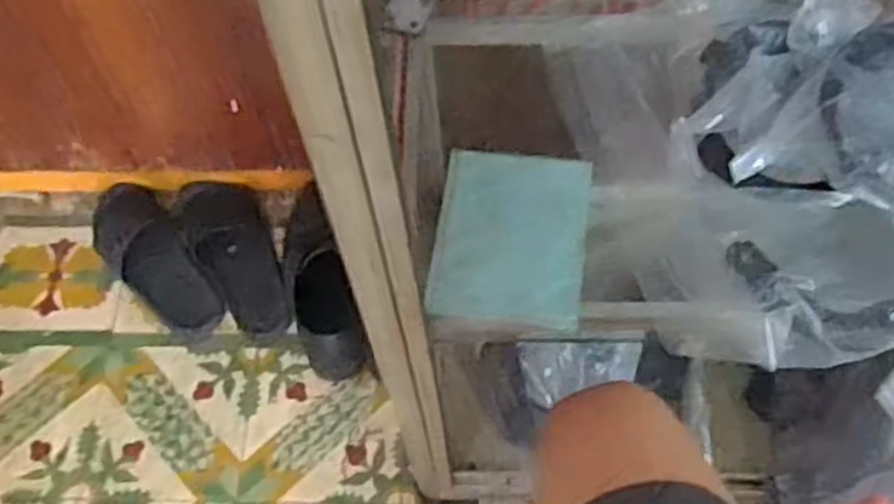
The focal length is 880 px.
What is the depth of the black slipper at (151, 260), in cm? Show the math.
Edge pixels: (104, 190), (203, 335)
True size across the view: about 23.6 cm
Size in the image = sqrt((203 - 104)^2 + (335 - 190)^2) = 176 px
Distance = focal length * true size / size in the image = 880 * 23.6 / 176 = 118.0 cm
